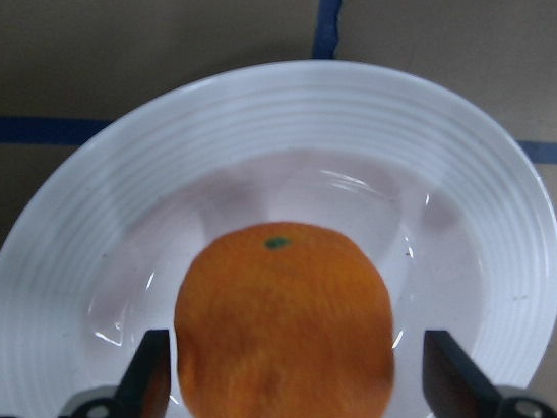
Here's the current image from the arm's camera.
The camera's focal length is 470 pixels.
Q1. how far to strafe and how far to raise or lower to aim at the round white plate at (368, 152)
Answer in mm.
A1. right: 25 mm, then up: 66 mm

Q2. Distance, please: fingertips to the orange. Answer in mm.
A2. 33 mm

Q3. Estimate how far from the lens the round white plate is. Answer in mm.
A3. 160 mm

